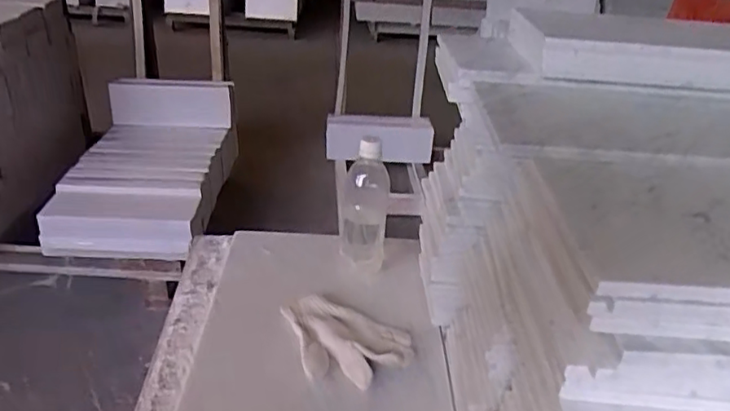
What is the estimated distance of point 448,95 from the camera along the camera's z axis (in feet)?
2.132

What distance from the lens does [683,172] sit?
443mm

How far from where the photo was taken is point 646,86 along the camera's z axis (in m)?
0.635

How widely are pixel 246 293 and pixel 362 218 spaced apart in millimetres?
197

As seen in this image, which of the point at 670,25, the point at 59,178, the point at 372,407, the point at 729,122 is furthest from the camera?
the point at 59,178

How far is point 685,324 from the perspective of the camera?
12.90 inches

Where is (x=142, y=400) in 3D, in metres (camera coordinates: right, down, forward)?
(-0.254, 0.222, 0.698)

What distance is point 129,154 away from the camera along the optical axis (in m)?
2.562

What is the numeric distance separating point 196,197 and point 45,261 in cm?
64.3

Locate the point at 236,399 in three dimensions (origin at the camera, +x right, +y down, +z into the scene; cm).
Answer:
(-14.4, 21.8, 69.0)

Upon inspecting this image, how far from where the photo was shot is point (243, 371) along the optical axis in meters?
0.724

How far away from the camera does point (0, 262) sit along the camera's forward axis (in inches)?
90.29

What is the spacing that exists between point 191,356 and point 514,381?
40.6 cm

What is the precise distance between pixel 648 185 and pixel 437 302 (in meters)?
0.408

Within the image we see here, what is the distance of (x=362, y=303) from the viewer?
87.3 centimetres

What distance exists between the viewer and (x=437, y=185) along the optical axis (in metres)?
0.783

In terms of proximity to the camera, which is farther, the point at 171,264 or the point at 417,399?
the point at 171,264

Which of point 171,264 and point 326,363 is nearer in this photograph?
point 326,363

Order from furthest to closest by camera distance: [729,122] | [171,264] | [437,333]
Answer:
[171,264]
[437,333]
[729,122]

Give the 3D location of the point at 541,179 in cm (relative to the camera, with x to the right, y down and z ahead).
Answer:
(12.0, -1.8, 41.9)

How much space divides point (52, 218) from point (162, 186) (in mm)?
400

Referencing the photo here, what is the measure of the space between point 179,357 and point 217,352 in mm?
47

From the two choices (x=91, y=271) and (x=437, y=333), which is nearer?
(x=437, y=333)
